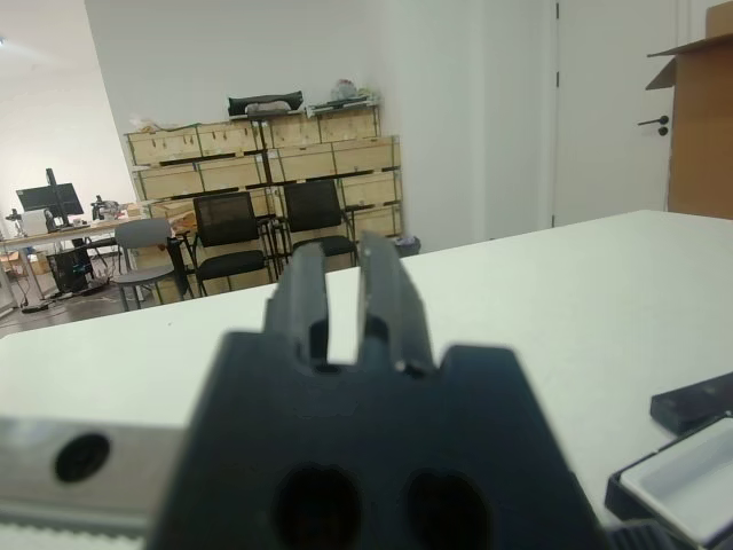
Taking pixel <580, 458> as the reference, pixel <351, 84> is farther away by 2.6 meters.
The Euclidean distance from pixel <162, 29> to pixel <351, 84> measures 1.5 meters.
From the lens, pixel <162, 29> is about 2.5 meters away.
Relative to the camera, pixel <346, 337> sits at a depth of 0.4 meters.
distance from pixel <61, 151> to pixel <580, 458> is roughly 5.3 meters
The distance from pixel <346, 337> to pixel <677, 261> is 0.5 meters.
